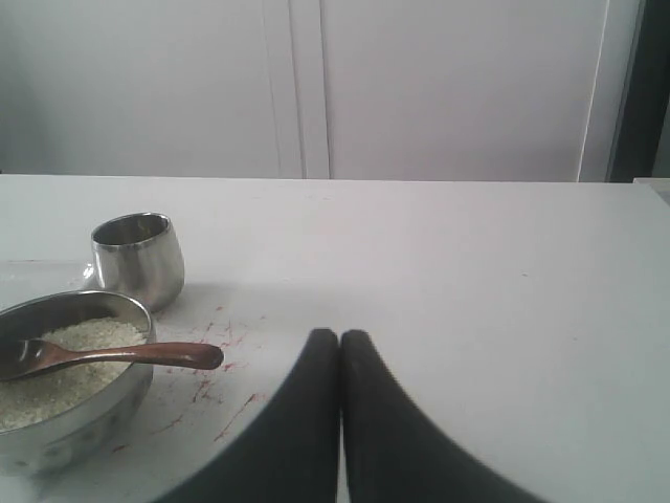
Want to know: the bowl at (x=45, y=445) or the small steel cup, nearer the gripper tips?
1) the bowl 2) the small steel cup
=> 1
Depth estimate for the spoon, please.
1) 58.7 centimeters 2) 36.0 centimeters 3) 22.1 centimeters
=> 2
The gripper needs to line up with the spoon; what side-to-side move does that take?
1) left: 20.5 centimeters 2) right: 20.5 centimeters
=> 1
